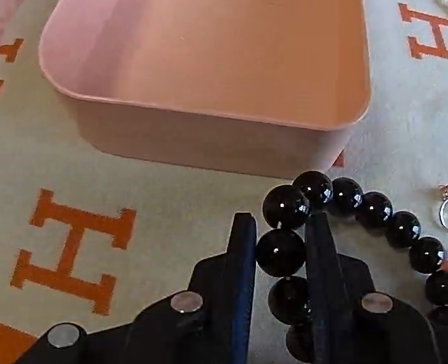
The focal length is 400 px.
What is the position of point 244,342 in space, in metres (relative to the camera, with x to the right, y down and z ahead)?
(0.003, 0.033, 0.076)

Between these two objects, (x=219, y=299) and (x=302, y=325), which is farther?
(x=302, y=325)

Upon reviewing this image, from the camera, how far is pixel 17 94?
0.600ft

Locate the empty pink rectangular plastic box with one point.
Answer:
(211, 102)

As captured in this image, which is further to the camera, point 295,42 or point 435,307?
point 295,42

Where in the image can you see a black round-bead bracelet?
(367, 212)

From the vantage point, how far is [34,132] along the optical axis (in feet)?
0.575

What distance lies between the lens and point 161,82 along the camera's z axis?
18.5 cm

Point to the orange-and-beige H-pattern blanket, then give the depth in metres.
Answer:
(67, 225), 0.161 metres

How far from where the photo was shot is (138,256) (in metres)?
0.157

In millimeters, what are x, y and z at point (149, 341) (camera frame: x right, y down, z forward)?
(-14, 30, 71)

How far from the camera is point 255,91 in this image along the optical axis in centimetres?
18.3

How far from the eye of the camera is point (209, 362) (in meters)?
0.070

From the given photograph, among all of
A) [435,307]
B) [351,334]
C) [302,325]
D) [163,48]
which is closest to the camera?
[351,334]

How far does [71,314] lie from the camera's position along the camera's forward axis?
14.8cm

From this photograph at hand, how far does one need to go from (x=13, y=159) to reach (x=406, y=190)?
18.1cm

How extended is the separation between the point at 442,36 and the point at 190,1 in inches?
5.90

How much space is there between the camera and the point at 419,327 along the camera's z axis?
6.8cm

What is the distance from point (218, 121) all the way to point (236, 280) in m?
0.060

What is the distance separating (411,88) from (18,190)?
0.648 ft
